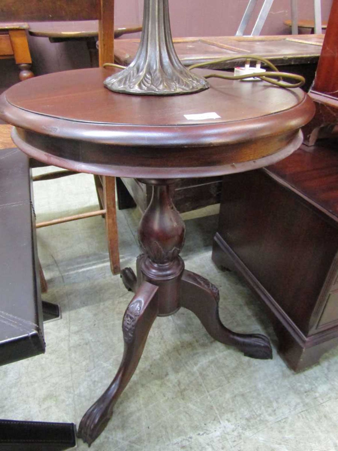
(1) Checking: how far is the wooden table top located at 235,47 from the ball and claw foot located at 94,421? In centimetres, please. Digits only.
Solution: 100.7
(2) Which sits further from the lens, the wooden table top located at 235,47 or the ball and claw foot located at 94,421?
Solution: wooden table top
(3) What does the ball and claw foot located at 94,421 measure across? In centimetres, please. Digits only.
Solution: 4.4
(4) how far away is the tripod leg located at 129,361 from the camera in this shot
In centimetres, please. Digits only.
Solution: 77.2
